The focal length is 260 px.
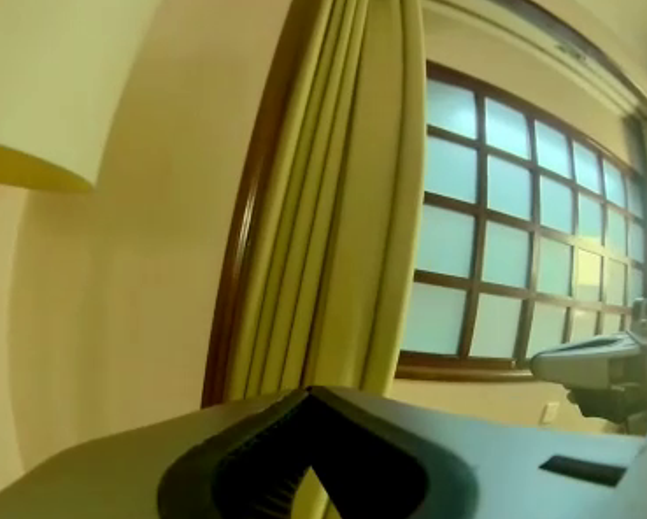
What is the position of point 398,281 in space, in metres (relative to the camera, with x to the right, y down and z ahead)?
(0.148, 0.043, 0.510)

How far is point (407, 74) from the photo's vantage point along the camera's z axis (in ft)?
1.83

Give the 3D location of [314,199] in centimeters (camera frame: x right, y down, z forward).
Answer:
(-1.8, -12.5, 53.6)

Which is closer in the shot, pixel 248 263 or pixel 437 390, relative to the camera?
pixel 248 263

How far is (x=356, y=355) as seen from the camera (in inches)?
19.74

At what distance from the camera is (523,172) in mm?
897

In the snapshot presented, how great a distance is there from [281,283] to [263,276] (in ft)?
0.13

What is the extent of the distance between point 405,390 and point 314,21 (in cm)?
109.6

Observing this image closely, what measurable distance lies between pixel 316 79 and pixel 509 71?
1.05 m

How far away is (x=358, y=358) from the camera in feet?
1.64

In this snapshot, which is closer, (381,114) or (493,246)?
(381,114)

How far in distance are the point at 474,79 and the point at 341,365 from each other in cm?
119.9

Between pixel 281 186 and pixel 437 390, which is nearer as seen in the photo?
pixel 281 186

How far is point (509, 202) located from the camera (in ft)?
2.89

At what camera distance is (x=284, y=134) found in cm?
53.0

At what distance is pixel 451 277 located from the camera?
0.85 m

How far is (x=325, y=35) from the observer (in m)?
0.56

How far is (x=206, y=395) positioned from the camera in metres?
0.45

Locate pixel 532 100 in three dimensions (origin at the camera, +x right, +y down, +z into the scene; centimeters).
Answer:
(96.5, -71.8, 92.6)

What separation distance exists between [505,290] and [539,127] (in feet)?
2.50

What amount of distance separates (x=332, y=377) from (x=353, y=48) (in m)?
0.77
